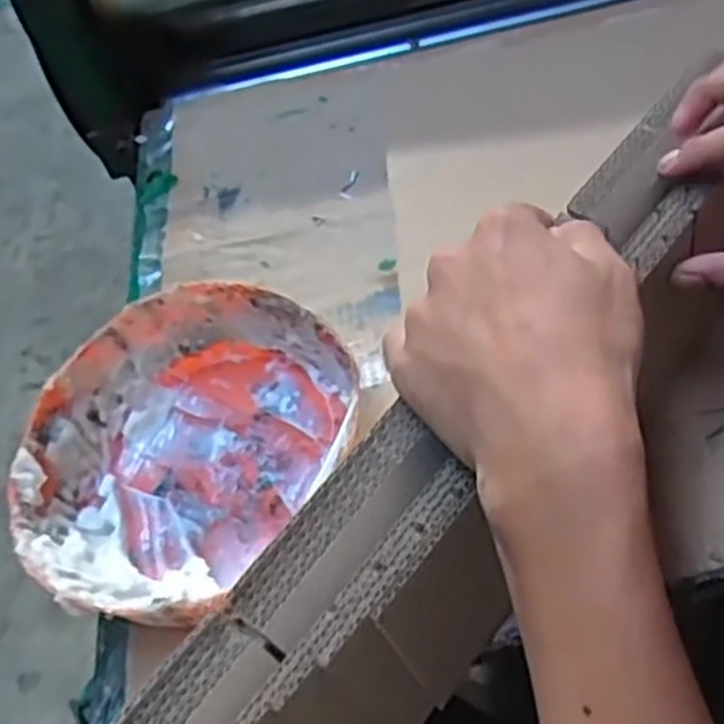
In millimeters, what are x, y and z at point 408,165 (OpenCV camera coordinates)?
(36, -149, 620)

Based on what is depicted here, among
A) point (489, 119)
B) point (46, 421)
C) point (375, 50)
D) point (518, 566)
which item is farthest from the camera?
point (375, 50)

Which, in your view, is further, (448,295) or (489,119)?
(489,119)

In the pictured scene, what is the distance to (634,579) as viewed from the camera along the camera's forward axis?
0.25 m

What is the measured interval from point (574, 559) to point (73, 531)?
32.1 cm

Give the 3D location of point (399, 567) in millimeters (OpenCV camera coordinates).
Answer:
(16, 71, 311)

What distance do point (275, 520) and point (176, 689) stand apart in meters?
0.18

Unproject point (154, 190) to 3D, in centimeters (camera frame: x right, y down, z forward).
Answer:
(-15.8, -13.9, 68.5)

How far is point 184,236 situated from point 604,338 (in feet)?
1.39

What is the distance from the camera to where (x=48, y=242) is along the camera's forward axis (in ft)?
6.32

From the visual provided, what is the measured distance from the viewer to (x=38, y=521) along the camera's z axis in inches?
18.99

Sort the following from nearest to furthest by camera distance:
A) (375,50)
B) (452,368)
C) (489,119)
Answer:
(452,368), (489,119), (375,50)

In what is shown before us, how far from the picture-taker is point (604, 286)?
0.29 meters

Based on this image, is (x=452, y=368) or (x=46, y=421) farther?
(x=46, y=421)

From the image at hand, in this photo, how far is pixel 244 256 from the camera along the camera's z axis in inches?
24.32

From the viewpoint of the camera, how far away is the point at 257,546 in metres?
0.48

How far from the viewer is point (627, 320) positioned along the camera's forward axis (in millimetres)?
291

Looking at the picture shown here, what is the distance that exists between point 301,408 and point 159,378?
9.2 centimetres

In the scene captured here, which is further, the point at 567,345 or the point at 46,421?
the point at 46,421

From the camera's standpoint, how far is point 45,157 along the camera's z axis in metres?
2.12

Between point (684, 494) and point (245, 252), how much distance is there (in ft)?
1.13

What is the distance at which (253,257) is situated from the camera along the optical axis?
2.015ft

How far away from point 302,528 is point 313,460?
0.18 meters
